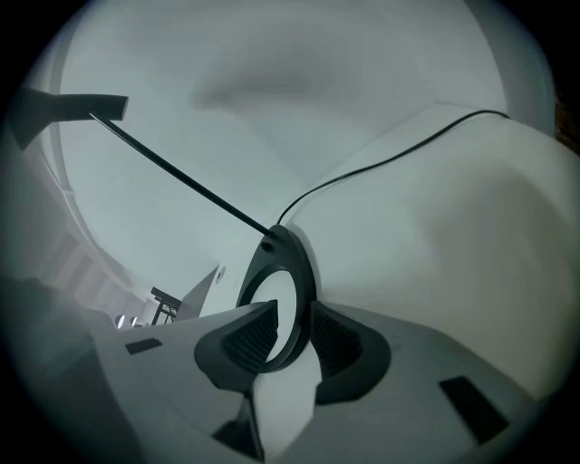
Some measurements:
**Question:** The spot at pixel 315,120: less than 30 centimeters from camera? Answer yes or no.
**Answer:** Yes.

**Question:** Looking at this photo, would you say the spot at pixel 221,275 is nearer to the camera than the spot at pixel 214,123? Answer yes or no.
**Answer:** No.

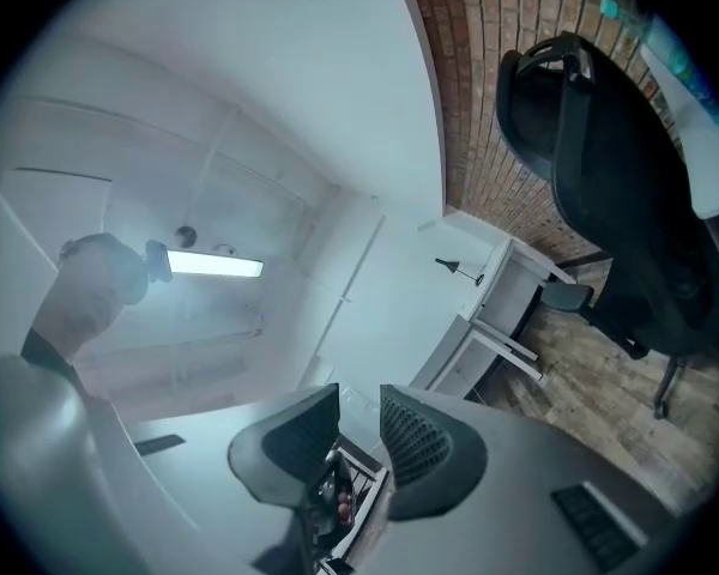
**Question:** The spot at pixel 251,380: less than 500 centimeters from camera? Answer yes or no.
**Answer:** Yes.

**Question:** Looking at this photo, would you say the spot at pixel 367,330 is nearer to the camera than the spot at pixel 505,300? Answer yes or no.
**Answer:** No.

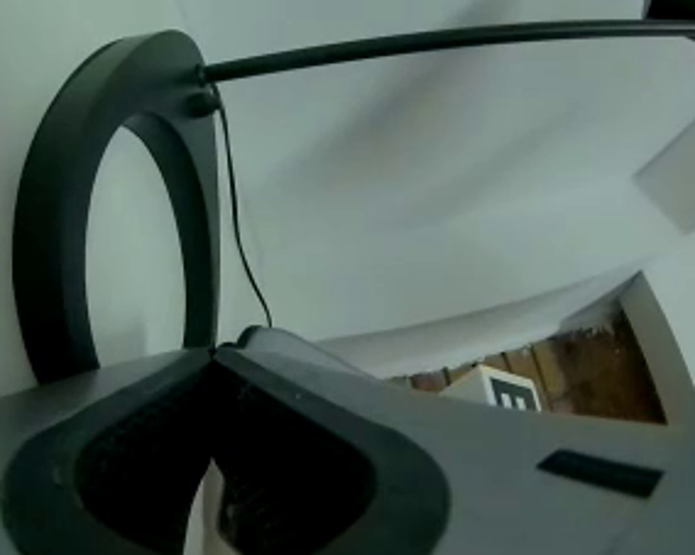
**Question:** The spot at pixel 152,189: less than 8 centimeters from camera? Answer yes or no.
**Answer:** No.

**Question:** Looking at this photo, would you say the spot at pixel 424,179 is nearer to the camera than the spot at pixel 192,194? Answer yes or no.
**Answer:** No.

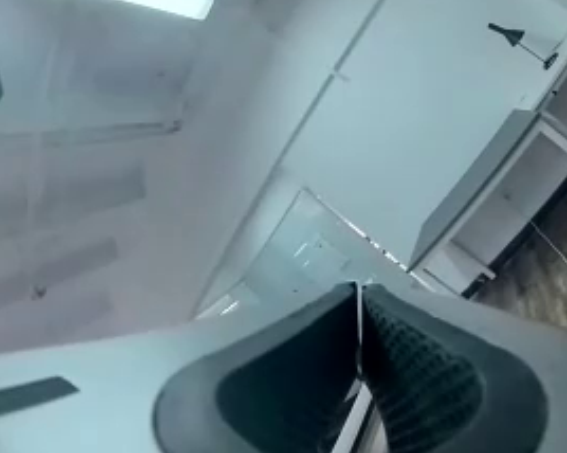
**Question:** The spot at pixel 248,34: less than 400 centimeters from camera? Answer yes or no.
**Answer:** Yes.

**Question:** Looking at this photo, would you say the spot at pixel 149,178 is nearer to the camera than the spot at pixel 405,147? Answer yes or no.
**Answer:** No.

